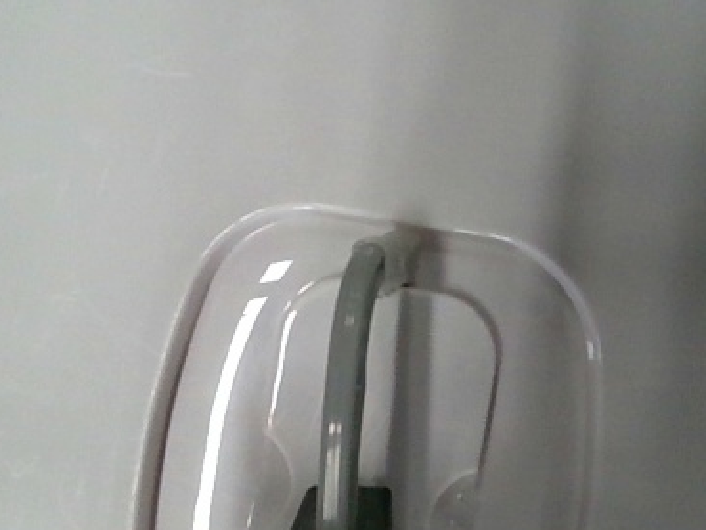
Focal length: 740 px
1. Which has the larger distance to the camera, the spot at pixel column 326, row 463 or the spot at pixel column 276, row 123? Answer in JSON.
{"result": "spot at pixel column 276, row 123"}
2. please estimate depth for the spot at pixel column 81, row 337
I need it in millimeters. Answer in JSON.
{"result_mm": 171}
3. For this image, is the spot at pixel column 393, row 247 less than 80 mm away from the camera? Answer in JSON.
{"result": false}
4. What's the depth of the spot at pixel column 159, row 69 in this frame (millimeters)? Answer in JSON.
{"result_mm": 170}
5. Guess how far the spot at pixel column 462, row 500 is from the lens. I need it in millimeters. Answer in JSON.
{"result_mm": 159}
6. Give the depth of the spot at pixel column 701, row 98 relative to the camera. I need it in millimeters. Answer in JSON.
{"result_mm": 154}
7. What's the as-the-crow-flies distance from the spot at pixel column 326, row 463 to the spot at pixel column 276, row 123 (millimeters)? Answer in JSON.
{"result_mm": 75}
